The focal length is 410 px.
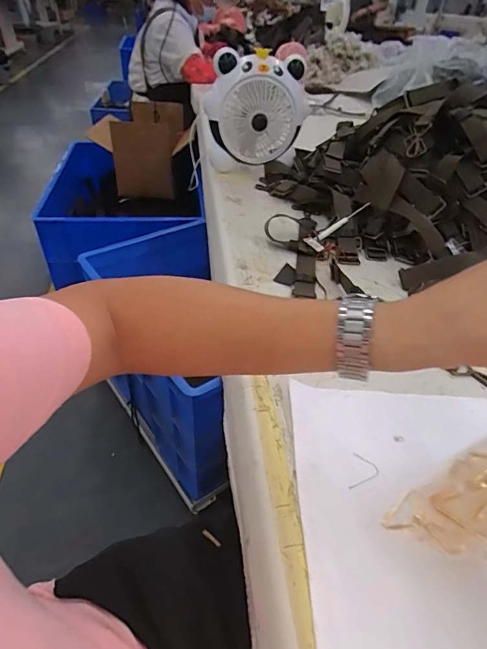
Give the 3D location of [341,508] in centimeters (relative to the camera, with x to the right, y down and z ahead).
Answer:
(10.2, 19.1, 42.9)

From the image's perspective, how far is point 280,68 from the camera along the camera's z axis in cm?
100.2

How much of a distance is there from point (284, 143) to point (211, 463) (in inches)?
33.47

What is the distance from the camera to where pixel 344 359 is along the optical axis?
27.2 cm

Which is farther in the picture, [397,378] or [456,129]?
[456,129]

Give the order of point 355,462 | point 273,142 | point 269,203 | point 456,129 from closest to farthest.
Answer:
point 355,462 < point 456,129 < point 269,203 < point 273,142

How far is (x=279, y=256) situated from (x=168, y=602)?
0.591 m

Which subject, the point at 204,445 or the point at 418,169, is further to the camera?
the point at 204,445

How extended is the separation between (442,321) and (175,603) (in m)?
0.538

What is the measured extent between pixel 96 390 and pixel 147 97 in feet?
5.196

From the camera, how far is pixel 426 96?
0.862 m

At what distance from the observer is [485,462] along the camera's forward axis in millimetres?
354

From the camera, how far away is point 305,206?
0.966 metres

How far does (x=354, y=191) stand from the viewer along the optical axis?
2.970ft

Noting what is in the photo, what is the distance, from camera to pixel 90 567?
1.525 feet

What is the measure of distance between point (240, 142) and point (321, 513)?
0.984 metres

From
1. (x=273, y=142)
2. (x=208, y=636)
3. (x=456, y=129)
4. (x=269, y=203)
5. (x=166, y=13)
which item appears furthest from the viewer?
(x=166, y=13)

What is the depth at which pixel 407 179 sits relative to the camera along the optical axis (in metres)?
0.827

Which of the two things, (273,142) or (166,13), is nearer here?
(273,142)

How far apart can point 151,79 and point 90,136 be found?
502 millimetres

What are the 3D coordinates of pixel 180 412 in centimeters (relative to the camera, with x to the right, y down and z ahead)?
(-14.0, 19.6, 91.6)

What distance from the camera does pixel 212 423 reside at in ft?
2.924

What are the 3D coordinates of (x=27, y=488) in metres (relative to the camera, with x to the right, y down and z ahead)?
(-0.629, 0.476, 1.202)
